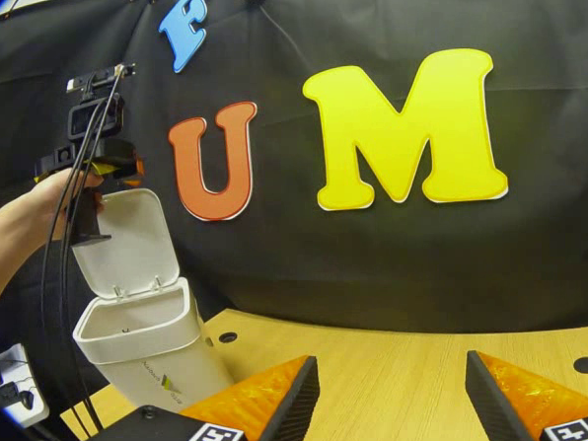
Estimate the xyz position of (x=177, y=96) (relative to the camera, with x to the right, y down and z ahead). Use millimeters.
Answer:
(-362, -385, 798)

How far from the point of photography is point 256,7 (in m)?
0.615

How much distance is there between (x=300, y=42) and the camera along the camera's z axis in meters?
0.571

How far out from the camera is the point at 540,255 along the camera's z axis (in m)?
0.417

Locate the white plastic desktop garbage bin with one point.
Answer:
(147, 337)

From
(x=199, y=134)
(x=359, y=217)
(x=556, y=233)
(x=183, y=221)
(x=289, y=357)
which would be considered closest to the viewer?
(x=556, y=233)

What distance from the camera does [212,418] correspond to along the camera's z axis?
3.68 inches

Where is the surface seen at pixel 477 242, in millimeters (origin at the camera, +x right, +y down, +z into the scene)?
(309, 44, 470)

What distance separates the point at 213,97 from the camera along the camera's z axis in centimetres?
71.9

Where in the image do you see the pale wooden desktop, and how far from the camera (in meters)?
[402, 387], 0.483 meters

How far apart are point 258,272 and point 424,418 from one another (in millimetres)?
514

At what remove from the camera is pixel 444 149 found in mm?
456

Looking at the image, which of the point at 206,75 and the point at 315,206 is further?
the point at 206,75

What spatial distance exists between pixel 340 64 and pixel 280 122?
0.179 m

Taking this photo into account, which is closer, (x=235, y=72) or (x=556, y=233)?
(x=556, y=233)

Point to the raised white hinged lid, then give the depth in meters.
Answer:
(123, 241), 0.515 meters

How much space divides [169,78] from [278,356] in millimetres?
903

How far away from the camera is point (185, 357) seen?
396mm

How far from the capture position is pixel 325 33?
537 millimetres

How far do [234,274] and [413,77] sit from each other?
660mm
